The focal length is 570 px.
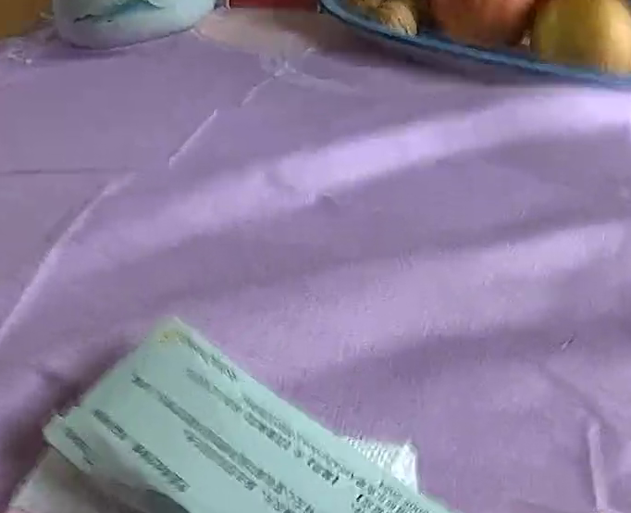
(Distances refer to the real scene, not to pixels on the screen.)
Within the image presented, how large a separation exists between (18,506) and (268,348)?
0.080 metres

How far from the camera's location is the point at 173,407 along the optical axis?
11.7 centimetres

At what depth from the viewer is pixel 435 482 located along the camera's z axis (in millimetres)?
122

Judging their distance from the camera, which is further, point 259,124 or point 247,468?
point 259,124

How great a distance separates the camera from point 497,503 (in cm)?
11.7

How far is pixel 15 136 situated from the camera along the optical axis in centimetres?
28.1

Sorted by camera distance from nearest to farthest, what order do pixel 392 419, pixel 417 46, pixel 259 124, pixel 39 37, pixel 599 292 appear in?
pixel 392 419 < pixel 599 292 < pixel 259 124 < pixel 417 46 < pixel 39 37

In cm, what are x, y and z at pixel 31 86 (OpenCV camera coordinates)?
(-19.1, -12.2, 34.2)

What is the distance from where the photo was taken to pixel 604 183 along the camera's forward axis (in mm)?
232

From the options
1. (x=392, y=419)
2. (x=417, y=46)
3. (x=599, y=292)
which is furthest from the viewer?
(x=417, y=46)

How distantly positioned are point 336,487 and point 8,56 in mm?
469

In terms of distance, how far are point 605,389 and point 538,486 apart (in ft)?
0.134

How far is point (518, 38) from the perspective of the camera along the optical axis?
33.7cm

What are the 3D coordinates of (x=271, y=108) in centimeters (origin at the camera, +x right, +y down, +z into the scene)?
(-2.3, -7.5, 28.1)

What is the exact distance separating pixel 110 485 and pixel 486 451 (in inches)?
3.49

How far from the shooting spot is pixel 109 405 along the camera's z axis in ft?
0.391

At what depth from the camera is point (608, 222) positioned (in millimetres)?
207

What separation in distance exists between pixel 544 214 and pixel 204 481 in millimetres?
165

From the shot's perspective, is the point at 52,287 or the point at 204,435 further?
the point at 52,287

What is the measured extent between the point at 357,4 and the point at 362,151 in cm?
19.0

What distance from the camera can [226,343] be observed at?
158 mm

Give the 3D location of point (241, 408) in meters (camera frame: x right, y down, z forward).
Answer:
(-0.016, 0.031, 0.116)

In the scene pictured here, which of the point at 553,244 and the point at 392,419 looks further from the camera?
the point at 553,244
